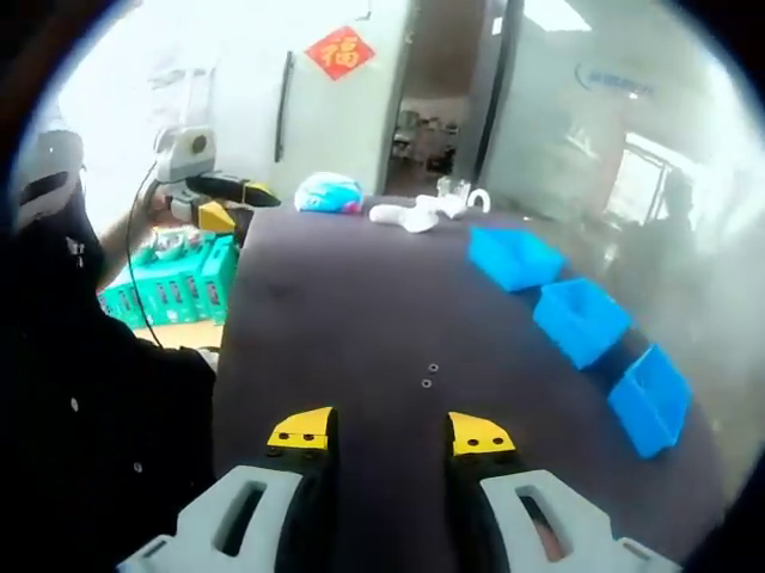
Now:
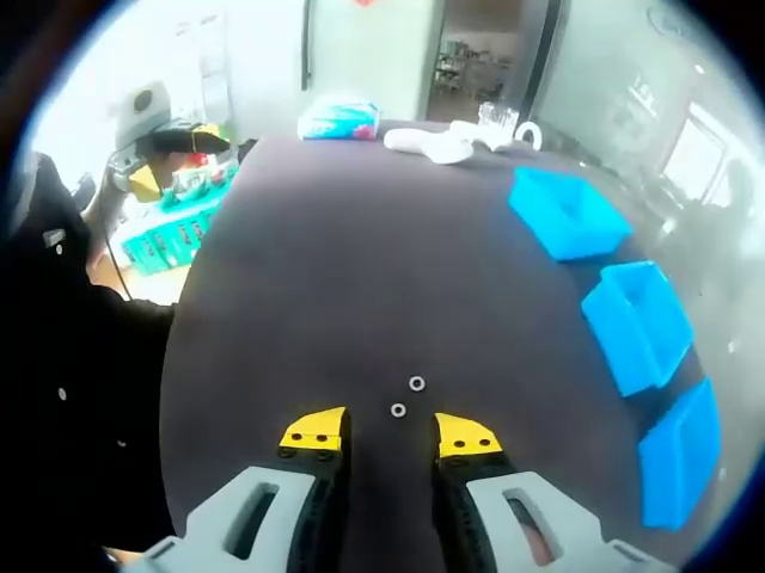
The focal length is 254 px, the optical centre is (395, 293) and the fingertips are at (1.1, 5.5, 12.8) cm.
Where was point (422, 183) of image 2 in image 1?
[403, 246]
